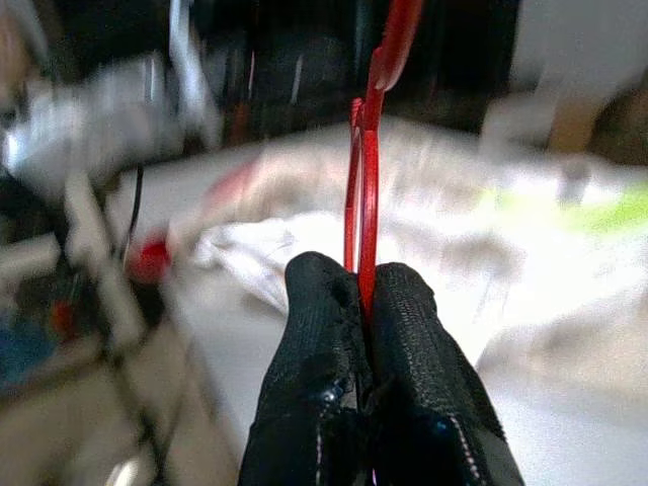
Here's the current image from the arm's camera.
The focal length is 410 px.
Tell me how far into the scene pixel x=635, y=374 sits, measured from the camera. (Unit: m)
About 0.295 m.
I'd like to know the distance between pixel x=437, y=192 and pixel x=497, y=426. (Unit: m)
About 0.458 m apart.
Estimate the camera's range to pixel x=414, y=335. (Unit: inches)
Around 2.6 in.
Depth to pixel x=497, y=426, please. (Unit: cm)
That's 6.0 cm.
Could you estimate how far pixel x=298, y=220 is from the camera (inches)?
The depth is 17.8 in.
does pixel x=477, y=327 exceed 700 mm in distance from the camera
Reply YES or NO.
NO.
